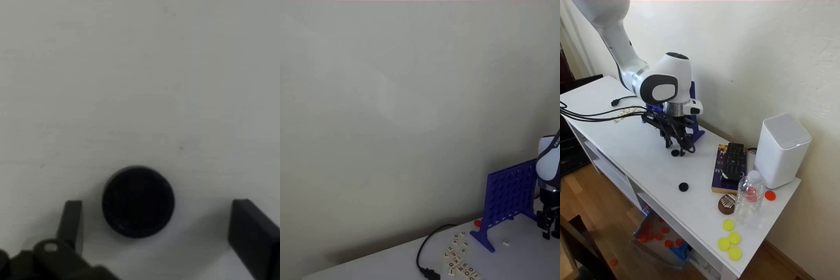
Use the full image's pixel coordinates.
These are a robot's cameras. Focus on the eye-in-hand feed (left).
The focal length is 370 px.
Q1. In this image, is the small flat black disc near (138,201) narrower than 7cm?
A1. yes

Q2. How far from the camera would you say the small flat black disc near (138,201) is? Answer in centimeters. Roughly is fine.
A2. 16cm

